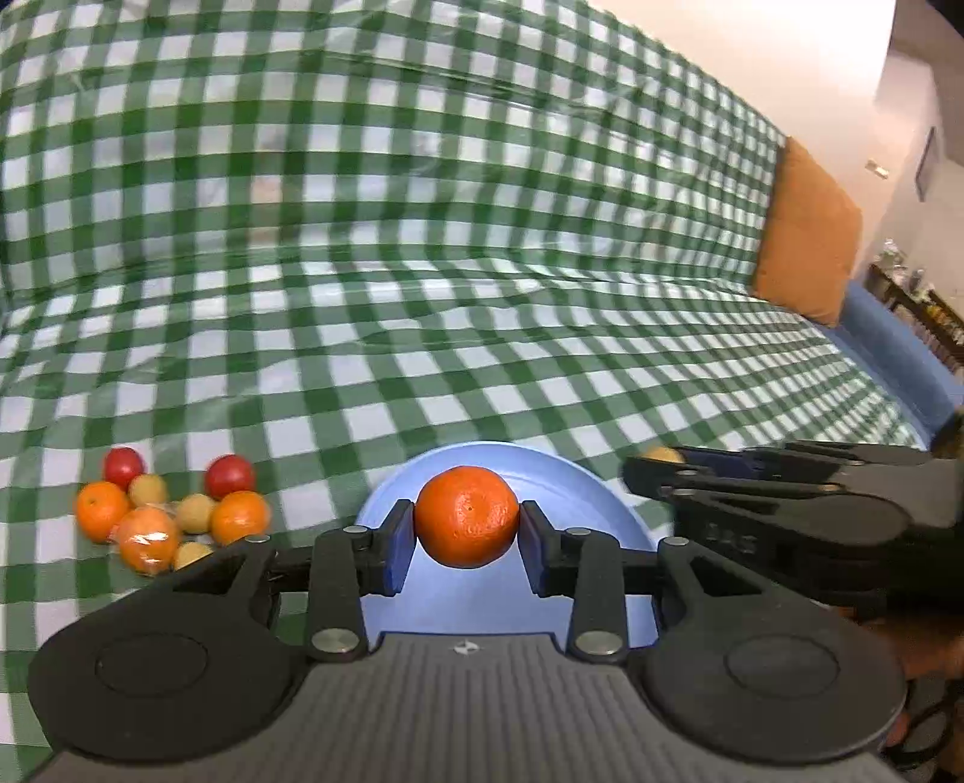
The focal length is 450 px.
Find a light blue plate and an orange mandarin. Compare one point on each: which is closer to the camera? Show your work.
Light blue plate: pixel (579, 500), depth ~ 31.7 cm
Orange mandarin: pixel (467, 515), depth ~ 13.2 cm
Compare the depths: 13.2 < 31.7
Closer to the camera: orange mandarin
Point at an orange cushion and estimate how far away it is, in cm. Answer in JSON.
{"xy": [808, 235], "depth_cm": 84.0}
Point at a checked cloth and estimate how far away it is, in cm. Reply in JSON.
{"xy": [482, 302], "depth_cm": 49.7}
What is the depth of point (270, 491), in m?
0.27
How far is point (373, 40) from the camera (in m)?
0.37
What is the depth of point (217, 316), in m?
0.37
